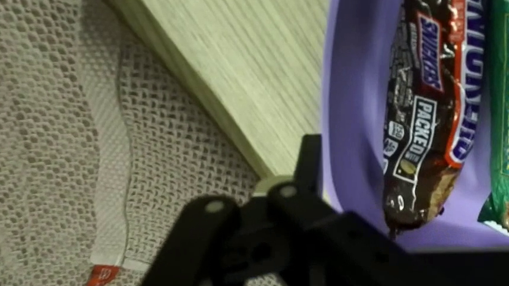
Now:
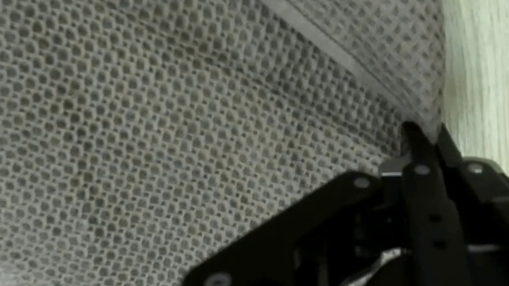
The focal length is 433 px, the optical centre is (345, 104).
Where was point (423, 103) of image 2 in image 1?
out of view
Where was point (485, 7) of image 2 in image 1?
hidden
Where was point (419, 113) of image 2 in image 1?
out of view
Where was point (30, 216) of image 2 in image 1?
out of view
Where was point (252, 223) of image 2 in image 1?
out of view
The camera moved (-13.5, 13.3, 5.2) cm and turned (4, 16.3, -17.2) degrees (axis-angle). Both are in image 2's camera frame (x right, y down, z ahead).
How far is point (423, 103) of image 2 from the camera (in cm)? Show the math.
Same point in image 1: out of view, so can't triangulate
Estimated depth: about 15.6 cm
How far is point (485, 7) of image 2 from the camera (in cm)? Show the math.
Same point in image 1: hidden, so can't triangulate
Estimated depth: about 17.1 cm
